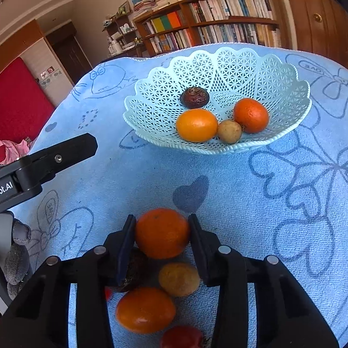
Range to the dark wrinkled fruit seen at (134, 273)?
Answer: 92 mm
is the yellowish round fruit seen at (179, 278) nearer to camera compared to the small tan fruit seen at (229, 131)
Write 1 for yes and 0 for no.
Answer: 1
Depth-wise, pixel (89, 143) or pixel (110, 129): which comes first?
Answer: pixel (89, 143)
